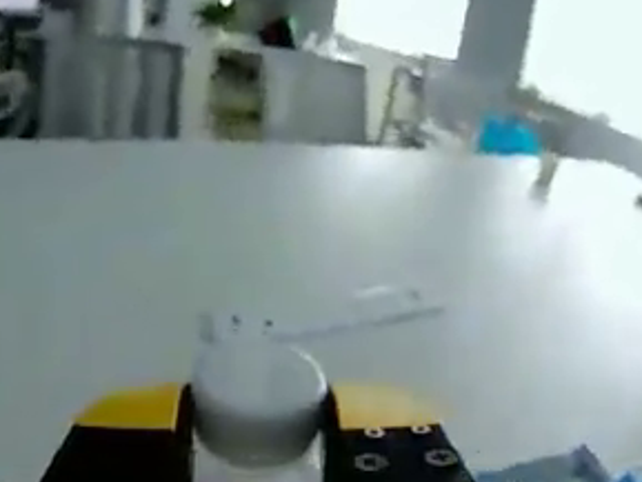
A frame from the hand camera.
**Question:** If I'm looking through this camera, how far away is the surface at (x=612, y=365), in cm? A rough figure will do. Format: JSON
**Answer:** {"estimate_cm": 51}

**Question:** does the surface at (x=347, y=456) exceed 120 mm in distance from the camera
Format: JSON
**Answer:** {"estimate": false}

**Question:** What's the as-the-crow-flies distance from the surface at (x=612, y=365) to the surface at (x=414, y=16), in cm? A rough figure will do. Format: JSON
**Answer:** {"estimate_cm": 353}

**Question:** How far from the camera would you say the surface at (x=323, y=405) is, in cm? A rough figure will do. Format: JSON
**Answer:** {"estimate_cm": 11}

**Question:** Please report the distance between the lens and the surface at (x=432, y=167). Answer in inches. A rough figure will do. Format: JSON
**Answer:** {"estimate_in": 43}

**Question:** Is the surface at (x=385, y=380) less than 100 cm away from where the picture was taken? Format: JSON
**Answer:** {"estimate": true}

